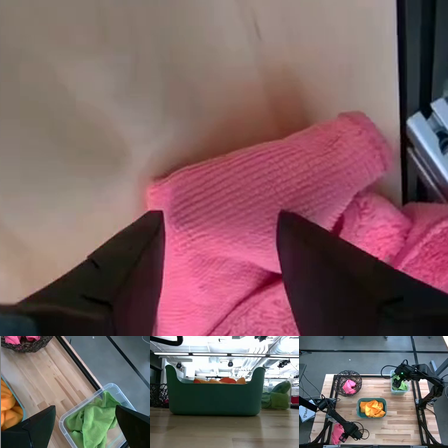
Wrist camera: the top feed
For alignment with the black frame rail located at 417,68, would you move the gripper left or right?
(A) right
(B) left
(A) right
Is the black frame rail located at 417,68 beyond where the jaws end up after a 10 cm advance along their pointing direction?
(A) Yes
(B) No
(B) No
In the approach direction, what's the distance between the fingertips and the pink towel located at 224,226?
0.7 cm
